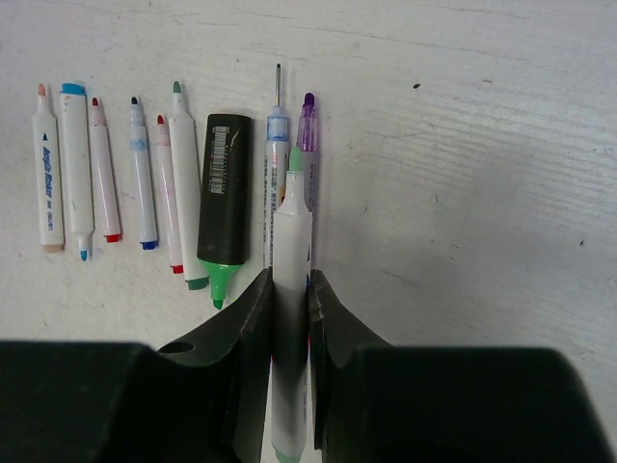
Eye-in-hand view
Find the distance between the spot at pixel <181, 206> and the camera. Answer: It's roughly 20.1 centimetres from the lens.
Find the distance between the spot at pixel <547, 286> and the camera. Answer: It's roughly 14.3 centimetres from the lens.
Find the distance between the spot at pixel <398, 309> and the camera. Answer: It's roughly 16.9 centimetres from the lens.
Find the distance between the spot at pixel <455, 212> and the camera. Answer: It's roughly 15.4 centimetres from the lens.
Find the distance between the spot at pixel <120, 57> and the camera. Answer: It's roughly 21.9 centimetres from the lens.
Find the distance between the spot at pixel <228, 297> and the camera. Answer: It's roughly 21.1 centimetres from the lens.
